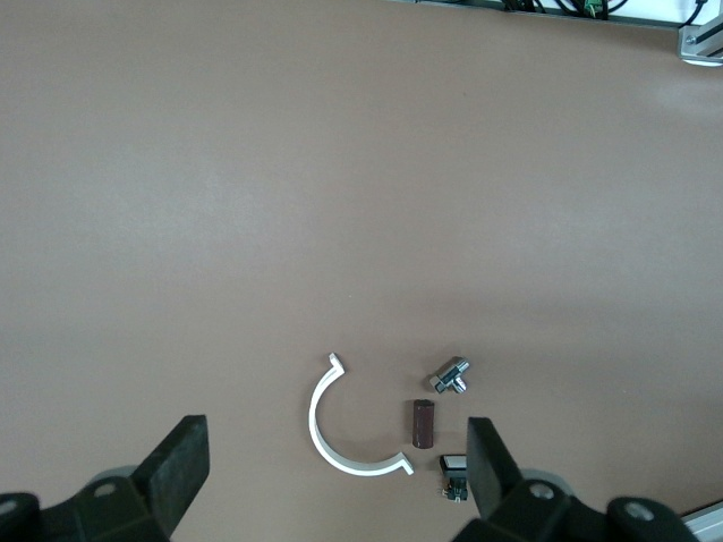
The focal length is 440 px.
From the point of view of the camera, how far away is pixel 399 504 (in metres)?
0.628

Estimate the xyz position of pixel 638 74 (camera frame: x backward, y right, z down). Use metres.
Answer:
(-0.616, 0.392, -0.278)

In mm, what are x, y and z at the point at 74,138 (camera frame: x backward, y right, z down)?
(-583, -381, -175)

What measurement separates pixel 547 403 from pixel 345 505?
32.8 cm

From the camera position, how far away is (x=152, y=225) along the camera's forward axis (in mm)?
593

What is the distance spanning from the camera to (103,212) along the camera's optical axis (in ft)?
1.933

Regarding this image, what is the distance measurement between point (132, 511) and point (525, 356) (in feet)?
1.995

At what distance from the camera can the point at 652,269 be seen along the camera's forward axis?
2.067 ft

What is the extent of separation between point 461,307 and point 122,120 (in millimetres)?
525

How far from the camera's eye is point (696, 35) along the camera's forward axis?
610 millimetres

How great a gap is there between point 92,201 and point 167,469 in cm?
58.0

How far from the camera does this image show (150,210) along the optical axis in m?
0.592

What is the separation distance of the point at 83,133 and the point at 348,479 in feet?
1.956

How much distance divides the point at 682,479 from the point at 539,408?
25.1 cm

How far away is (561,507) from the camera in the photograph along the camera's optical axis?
0.099 meters

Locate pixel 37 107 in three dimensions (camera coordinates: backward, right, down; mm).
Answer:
(-578, -425, -215)

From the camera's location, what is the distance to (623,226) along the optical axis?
625 mm

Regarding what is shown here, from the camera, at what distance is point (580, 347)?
63.0cm
